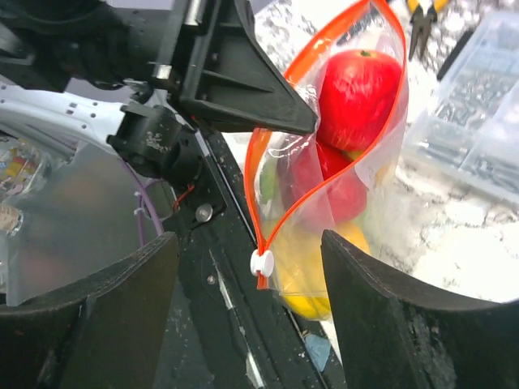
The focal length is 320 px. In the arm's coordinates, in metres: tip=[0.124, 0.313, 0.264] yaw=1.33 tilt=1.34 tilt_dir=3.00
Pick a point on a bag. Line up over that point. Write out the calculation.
Bag: pixel (300, 196)
Where the gripper would land: (310, 276)
Gap right in the picture ≈ 0.009 m (measured in the arm's xy plane; from this camera angle, the point appears left of the landing spot)
Gap up in the picture ≈ 0.046 m
Picture right, in the arm's axes = (cos(yaw), sin(yaw)) = (cos(1.33), sin(1.33)) = (0.238, 0.971)
Picture up, in the arm's axes = (-sin(yaw), cos(yaw)) = (-0.971, 0.238)
Move = gap right * picture right + gap up * picture up = 0.009 * (0.238, 0.971) + 0.046 * (-0.971, 0.238) = (-0.043, 0.020) m
Target = tip + move = (0.124, 0.313) + (-0.043, 0.020) = (0.081, 0.333) m
Length of the move = sqrt((-0.043)^2 + 0.020^2) = 0.047 m
Lined up before the move (within 0.02 m)? 0.047 >= 0.02, so no
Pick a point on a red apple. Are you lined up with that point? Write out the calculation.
Red apple: pixel (359, 88)
Where the gripper would land: (310, 276)
Gap right in the picture ≈ 0.059 m
Gap up in the picture ≈ 0.120 m
Picture right, in the arm's axes = (cos(yaw), sin(yaw)) = (cos(1.33), sin(1.33)) = (0.238, 0.971)
Picture up, in the arm's axes = (-sin(yaw), cos(yaw)) = (-0.971, 0.238)
Move = gap right * picture right + gap up * picture up = 0.059 * (0.238, 0.971) + 0.120 * (-0.971, 0.238) = (-0.102, 0.086) m
Target = tip + move = (0.124, 0.313) + (-0.102, 0.086) = (0.022, 0.399) m
Length of the move = sqrt((-0.102)^2 + 0.086^2) = 0.133 m
Lined up (within 0.02 m)? 0.133 >= 0.02, so no
